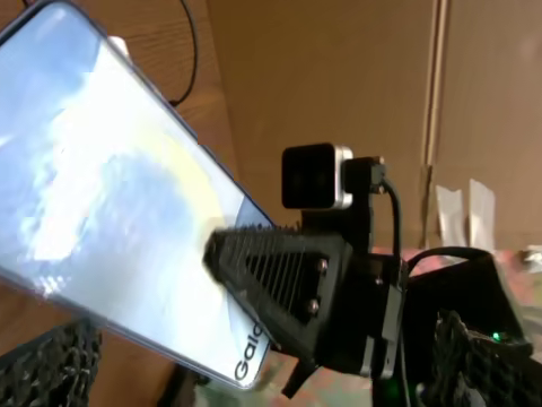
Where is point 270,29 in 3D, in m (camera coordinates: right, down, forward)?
(-0.001, -0.346, 0.732)

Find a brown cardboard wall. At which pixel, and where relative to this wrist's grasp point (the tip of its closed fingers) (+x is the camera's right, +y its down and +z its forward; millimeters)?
(360, 79), offset (182, -283, 642)

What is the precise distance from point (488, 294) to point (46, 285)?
0.226m

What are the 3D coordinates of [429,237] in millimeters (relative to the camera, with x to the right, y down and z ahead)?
(378, 82, 872)

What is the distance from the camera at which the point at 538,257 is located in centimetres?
83.5

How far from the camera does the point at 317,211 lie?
23.6 cm

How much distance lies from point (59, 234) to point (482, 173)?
840 mm

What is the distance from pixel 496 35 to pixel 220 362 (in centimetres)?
74.5

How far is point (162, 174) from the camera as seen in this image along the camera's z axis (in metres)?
0.135

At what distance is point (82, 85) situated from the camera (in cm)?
11.2

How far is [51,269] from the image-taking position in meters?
0.106

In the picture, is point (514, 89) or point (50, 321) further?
point (514, 89)

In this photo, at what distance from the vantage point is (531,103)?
68.7 cm

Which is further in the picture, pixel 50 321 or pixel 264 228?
pixel 50 321

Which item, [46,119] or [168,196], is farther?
[168,196]

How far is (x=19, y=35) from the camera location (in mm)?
98

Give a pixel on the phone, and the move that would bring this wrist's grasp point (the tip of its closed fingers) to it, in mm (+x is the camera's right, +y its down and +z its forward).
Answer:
(79, 192), offset (-58, -37, 17)

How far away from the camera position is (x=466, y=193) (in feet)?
2.626

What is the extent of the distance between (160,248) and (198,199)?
0.025 metres
